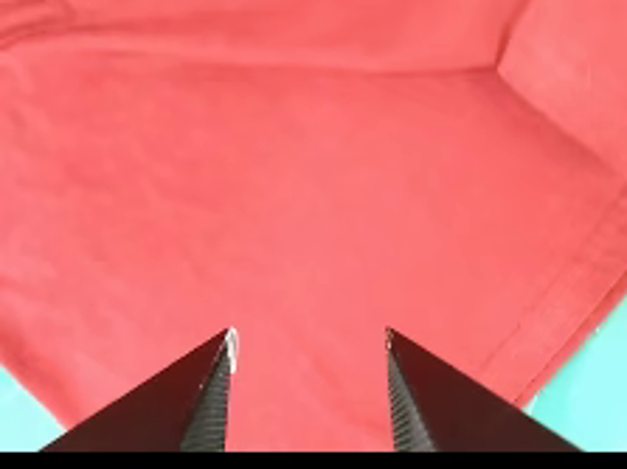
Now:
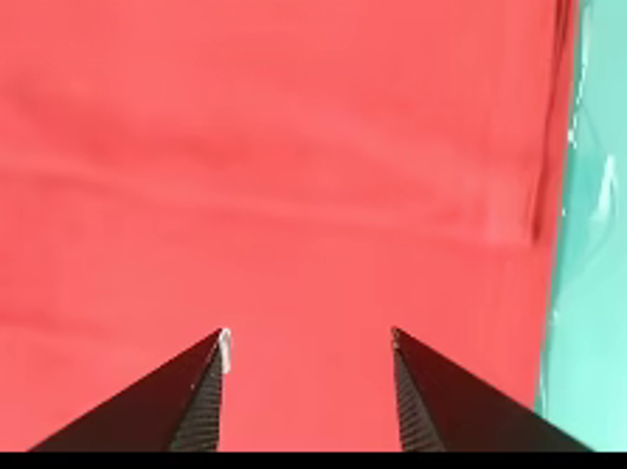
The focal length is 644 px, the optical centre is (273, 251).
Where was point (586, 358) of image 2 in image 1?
out of view
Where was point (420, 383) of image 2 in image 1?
on the gripper
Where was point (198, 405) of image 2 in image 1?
on the gripper
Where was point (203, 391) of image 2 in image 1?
on the gripper
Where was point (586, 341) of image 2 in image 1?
out of view
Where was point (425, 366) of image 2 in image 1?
on the gripper
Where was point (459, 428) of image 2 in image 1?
on the gripper
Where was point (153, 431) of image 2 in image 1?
on the gripper
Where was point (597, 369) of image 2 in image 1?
out of view
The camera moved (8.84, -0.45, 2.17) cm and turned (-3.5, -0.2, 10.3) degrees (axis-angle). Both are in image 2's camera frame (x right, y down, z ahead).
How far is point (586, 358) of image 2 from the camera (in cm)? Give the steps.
Match in image 1: out of view, so can't triangulate
Depth ≈ 29.3 cm
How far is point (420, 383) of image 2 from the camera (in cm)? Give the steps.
Match in image 1: it moves with the camera, so can't triangulate
Depth ≈ 14.9 cm
